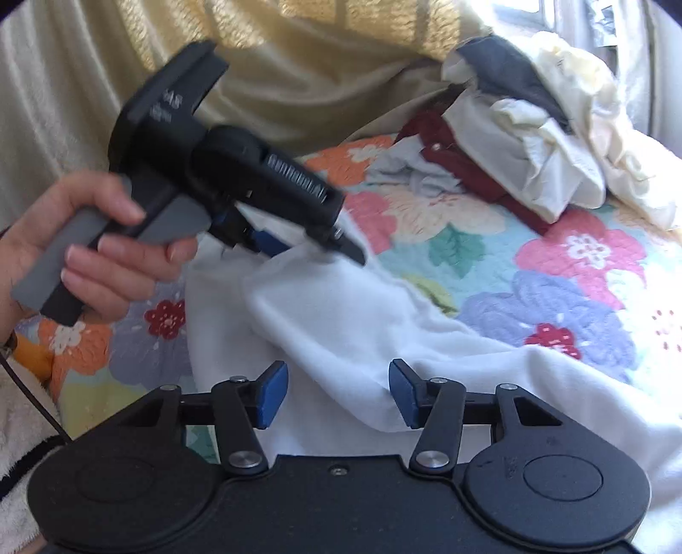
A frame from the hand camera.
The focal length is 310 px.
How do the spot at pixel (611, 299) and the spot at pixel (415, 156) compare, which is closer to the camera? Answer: the spot at pixel (611, 299)
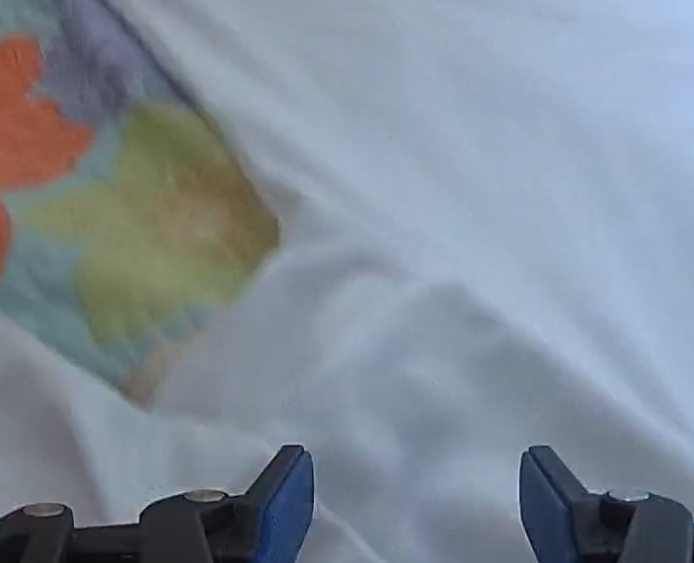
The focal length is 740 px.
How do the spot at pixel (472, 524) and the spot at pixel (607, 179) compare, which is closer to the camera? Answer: the spot at pixel (472, 524)
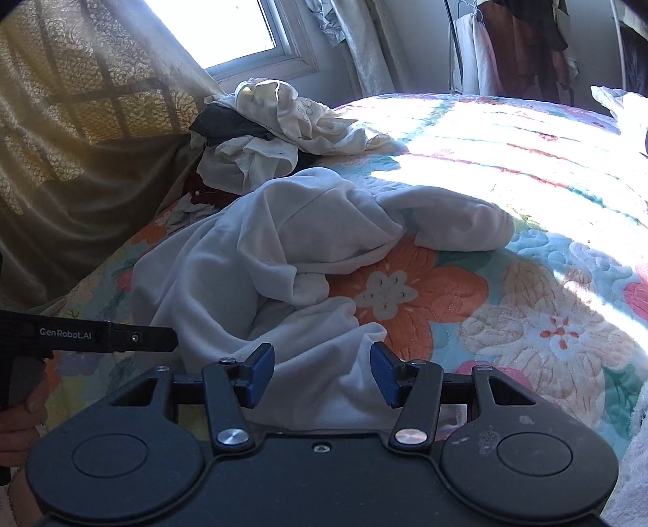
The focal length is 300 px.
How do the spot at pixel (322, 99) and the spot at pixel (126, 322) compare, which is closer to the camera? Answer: the spot at pixel (126, 322)
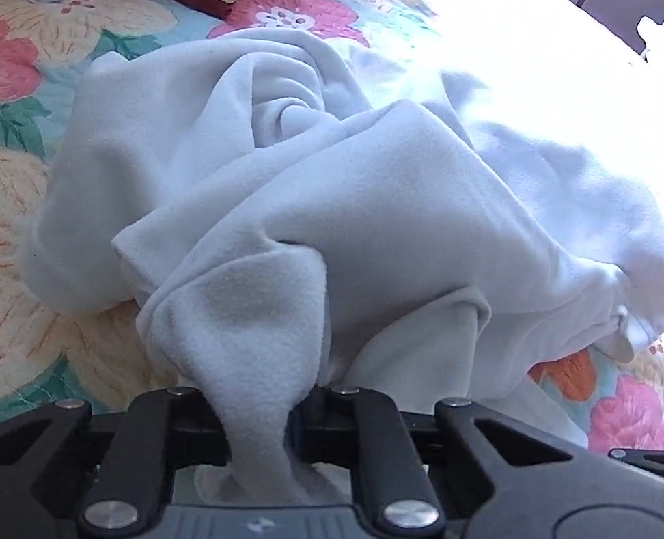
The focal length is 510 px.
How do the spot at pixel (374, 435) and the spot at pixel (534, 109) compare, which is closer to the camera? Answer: the spot at pixel (374, 435)
